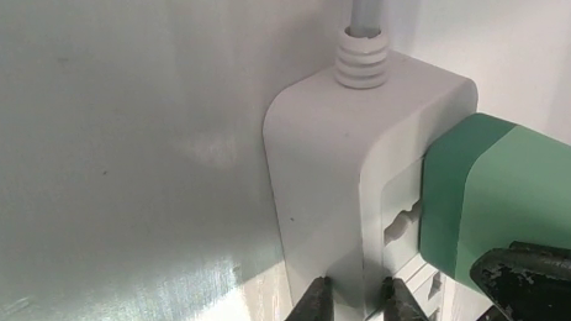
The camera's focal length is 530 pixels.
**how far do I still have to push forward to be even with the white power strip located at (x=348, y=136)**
0.3 inches

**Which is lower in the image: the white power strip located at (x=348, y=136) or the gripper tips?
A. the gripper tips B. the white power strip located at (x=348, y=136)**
A

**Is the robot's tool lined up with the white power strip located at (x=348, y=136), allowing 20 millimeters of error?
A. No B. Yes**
A

